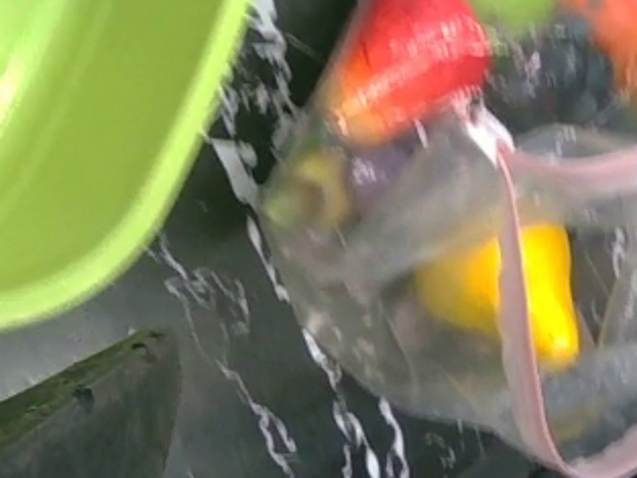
Input: Suppose a fan blew on the red fruit at [418, 49] from the side that faces the centre of the picture. Which way would it get pushed, right or left?
Output: right
Input: Should the camera swing left or right to carry the bag at [491, 214] away from the centre of the view?
Output: left
